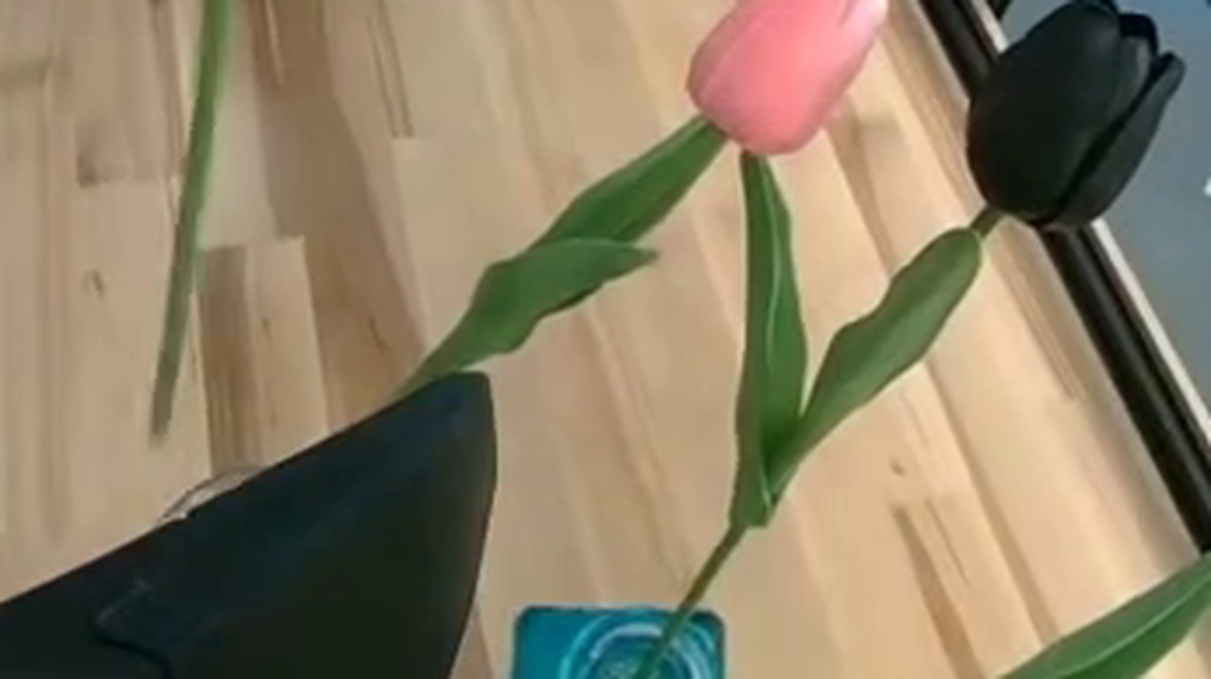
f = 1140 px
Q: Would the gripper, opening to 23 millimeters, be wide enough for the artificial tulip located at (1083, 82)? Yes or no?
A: No
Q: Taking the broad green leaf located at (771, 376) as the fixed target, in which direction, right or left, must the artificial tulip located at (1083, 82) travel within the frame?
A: Left
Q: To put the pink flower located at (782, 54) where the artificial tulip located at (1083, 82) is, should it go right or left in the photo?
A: Right
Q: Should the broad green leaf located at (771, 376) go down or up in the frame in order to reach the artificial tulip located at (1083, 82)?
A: Up
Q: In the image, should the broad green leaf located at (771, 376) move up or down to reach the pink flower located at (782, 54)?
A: Up
